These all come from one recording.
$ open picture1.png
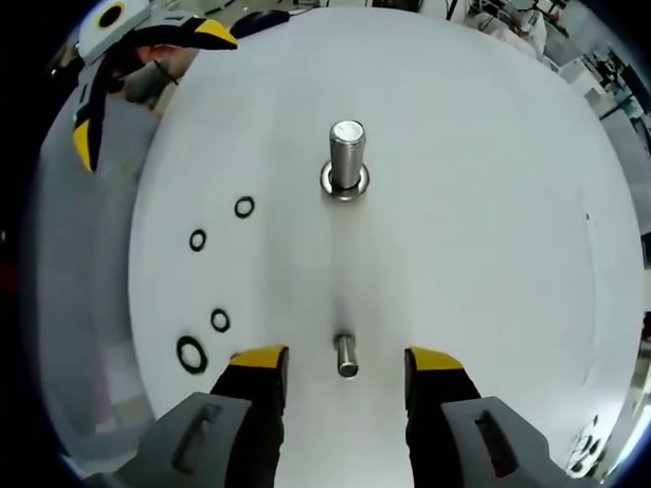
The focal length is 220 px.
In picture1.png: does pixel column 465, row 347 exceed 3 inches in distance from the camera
Yes.
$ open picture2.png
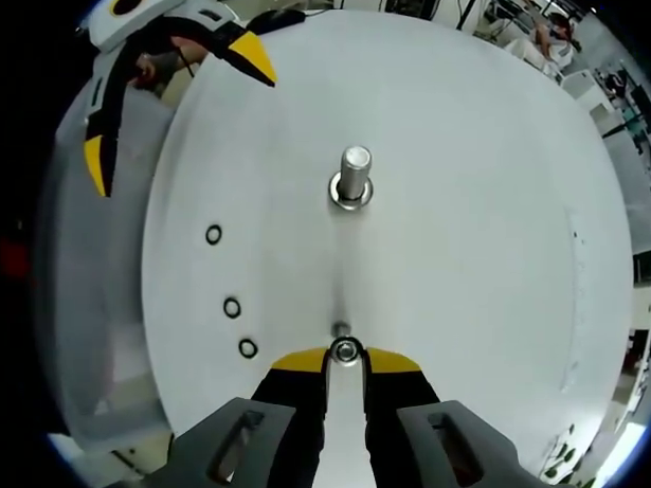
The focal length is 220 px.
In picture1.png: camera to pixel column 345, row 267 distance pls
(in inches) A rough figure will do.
About 6 inches.
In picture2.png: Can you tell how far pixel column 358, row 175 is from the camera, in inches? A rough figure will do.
About 5 inches.
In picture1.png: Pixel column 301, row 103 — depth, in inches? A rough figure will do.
About 7 inches.
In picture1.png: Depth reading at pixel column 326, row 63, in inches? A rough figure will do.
About 8 inches.
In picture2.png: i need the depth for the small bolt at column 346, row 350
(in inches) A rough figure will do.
About 5 inches.
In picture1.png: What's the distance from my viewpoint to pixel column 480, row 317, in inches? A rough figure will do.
About 6 inches.
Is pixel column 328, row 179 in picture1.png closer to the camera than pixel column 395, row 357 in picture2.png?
No.
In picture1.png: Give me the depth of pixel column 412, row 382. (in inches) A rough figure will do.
About 3 inches.
